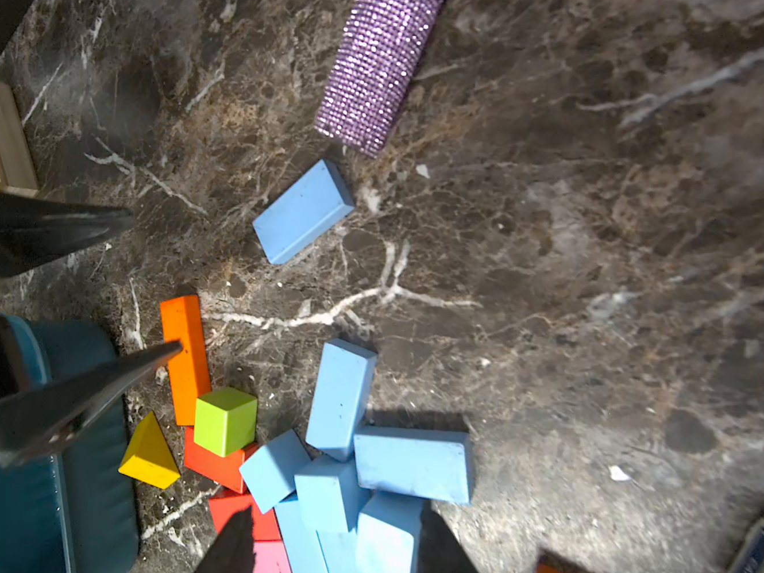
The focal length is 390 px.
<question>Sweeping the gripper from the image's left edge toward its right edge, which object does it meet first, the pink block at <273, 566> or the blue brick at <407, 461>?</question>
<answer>The pink block</answer>
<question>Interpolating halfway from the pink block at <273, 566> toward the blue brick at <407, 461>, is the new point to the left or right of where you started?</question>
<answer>Right</answer>
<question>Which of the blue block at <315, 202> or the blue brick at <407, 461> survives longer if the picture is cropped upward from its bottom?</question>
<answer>The blue block</answer>
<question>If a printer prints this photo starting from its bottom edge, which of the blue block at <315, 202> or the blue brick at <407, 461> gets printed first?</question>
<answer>The blue brick</answer>
